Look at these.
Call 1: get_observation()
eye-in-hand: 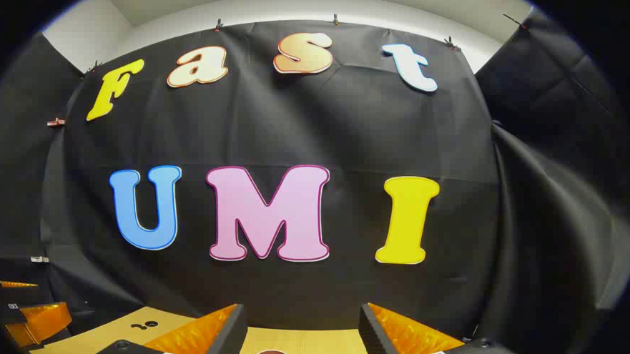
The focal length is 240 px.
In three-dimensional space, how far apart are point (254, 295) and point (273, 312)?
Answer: 10.1 cm
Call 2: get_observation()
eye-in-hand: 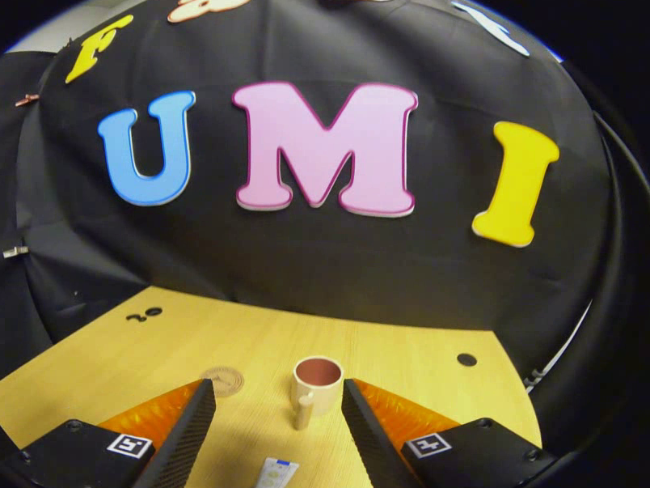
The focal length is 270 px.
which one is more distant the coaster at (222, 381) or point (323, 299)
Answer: point (323, 299)
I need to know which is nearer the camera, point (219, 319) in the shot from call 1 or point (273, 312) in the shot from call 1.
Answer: point (219, 319) in the shot from call 1
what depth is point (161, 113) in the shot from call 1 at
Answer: 67.6 cm
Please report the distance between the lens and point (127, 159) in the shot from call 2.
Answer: 48.0 cm
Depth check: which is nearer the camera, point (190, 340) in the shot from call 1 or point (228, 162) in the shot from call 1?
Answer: point (190, 340) in the shot from call 1
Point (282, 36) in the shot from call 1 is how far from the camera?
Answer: 76.1 cm
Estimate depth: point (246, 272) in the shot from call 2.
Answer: 63.8 cm
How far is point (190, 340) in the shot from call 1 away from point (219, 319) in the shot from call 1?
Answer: 3.0 cm
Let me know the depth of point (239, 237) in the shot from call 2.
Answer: 58.9 cm
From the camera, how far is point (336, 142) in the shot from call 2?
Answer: 47.9 cm
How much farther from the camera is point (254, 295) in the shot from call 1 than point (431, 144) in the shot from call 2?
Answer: 17.4 cm
